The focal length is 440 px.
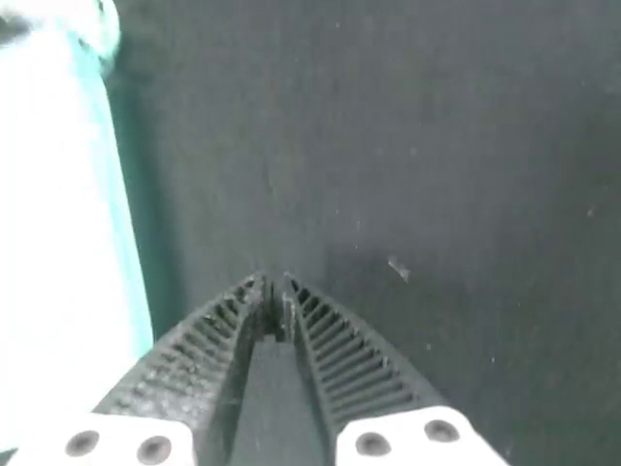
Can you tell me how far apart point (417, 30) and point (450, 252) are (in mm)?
85

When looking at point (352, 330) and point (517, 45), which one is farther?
point (517, 45)

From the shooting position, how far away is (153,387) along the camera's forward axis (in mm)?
84

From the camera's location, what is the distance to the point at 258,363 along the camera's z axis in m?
0.151

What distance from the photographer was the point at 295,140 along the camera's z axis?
16.6 centimetres

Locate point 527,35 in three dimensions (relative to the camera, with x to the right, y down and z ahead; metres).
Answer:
(0.083, -0.071, 0.165)

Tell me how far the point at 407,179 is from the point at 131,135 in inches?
4.19

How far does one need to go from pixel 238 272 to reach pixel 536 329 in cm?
10.2

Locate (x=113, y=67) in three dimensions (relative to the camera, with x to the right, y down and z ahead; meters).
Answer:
(-0.077, -0.064, 0.178)

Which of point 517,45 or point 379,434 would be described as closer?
point 379,434

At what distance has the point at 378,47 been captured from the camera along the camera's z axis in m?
0.169

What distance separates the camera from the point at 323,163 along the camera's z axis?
16.3 centimetres

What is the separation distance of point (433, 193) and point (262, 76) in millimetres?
79

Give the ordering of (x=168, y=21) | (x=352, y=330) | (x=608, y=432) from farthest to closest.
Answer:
(x=168, y=21), (x=608, y=432), (x=352, y=330)

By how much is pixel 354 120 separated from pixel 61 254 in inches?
4.49

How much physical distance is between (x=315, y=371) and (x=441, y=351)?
70 mm

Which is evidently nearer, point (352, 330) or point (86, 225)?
point (352, 330)

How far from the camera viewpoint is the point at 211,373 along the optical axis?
88 mm

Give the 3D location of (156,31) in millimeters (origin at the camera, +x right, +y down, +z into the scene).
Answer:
(-60, -80, 180)

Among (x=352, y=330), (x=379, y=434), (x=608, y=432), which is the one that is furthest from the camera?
(x=608, y=432)

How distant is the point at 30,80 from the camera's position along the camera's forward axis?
165 millimetres

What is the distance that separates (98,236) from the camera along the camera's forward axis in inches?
5.96

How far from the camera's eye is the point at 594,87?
0.160 m
